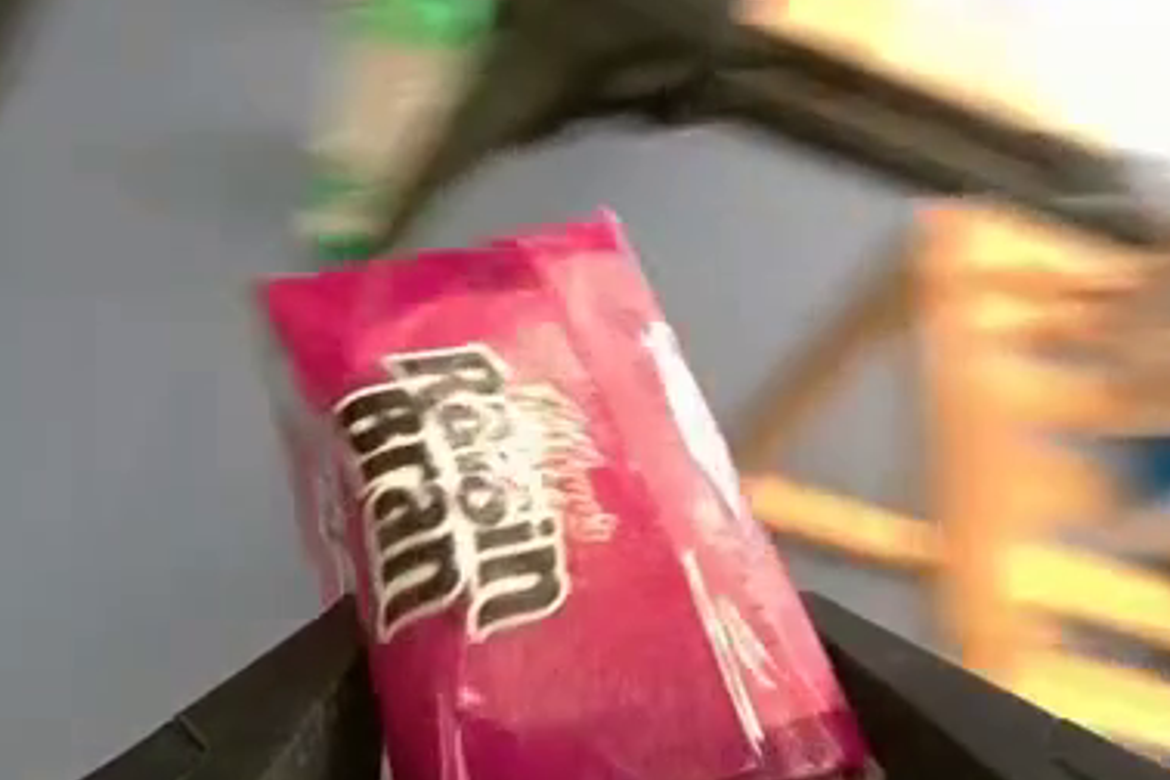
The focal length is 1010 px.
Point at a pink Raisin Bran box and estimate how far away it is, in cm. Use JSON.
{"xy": [629, 762], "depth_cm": 7.7}
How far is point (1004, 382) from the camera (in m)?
0.253
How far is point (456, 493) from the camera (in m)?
0.087
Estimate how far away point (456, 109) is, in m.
0.196
